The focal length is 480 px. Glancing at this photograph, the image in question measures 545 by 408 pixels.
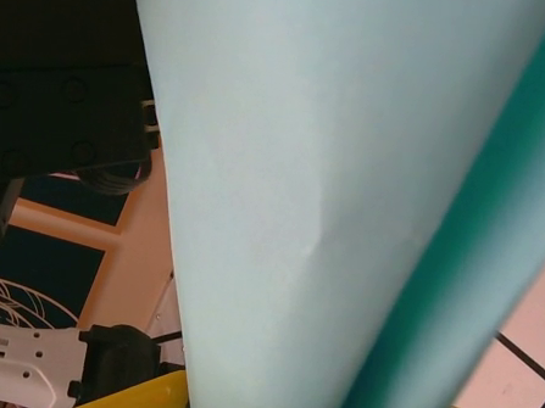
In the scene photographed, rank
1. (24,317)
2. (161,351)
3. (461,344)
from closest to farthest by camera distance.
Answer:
(461,344)
(161,351)
(24,317)

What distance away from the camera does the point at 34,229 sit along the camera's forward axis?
671mm

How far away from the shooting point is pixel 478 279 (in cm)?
5.2

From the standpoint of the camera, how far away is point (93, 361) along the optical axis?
1.329 ft

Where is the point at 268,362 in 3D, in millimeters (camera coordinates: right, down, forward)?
(0, 20, 60)

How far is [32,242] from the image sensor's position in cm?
67.8

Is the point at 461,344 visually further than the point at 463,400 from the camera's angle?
No

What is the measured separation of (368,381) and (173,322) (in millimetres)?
678

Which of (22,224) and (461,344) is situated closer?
(461,344)

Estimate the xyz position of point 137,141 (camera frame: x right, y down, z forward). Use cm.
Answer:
(-3.5, -1.6, 12.3)

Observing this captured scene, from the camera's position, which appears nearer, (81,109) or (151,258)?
(81,109)

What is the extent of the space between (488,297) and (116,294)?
75.8cm

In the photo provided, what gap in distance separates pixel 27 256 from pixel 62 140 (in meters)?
0.656

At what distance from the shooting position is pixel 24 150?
10.7 cm

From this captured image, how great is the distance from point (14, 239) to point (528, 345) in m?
0.658

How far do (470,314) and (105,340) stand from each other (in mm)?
420

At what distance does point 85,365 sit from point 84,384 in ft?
0.052

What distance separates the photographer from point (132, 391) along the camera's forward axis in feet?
0.253

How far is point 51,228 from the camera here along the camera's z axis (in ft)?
2.222

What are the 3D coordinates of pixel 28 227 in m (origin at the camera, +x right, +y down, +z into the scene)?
(-0.349, 0.033, 0.668)

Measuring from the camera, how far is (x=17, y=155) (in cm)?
10.6

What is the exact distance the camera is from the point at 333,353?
0.057 metres

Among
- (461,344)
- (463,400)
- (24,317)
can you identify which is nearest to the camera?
(461,344)
